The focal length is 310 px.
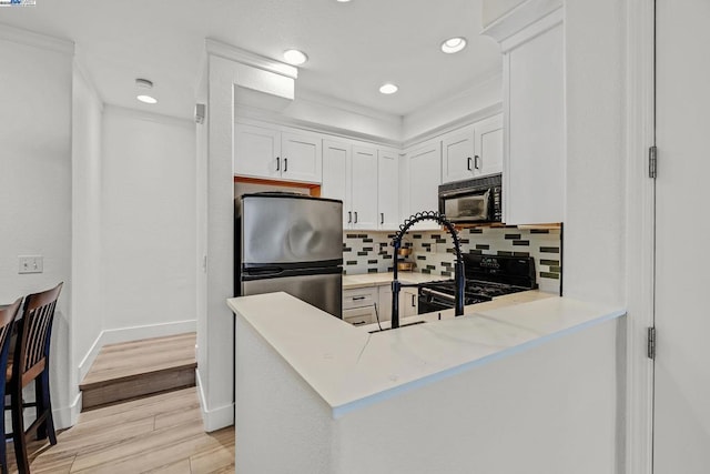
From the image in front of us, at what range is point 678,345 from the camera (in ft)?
3.16

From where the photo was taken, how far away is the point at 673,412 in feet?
3.18

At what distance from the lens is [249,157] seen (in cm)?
258

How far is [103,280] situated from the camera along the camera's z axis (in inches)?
125

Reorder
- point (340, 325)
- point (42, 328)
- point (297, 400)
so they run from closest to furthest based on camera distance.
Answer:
point (297, 400), point (340, 325), point (42, 328)

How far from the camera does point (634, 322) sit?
103cm

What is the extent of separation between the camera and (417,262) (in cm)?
384

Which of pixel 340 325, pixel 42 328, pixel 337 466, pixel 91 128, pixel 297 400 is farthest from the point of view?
pixel 91 128

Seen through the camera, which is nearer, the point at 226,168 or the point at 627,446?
the point at 627,446

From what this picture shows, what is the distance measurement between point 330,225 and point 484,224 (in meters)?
1.28

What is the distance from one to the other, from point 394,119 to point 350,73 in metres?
1.06

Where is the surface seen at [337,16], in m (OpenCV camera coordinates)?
(-0.10, -1.29, 1.84)

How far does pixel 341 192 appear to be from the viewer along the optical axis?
3154 mm

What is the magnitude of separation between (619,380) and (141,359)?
340cm

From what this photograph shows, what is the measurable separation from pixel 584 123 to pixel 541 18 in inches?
26.3

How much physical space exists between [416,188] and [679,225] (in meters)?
2.49

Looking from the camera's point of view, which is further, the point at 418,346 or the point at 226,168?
the point at 226,168

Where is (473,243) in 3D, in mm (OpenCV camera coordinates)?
(1170, 66, 3107)

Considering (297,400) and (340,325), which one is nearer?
(297,400)

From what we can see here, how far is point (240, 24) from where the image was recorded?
1.90 m

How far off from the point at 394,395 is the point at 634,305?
964mm

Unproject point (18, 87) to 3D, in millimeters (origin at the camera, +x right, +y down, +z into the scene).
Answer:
(-2116, -941, 1972)

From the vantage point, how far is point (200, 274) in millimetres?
2625
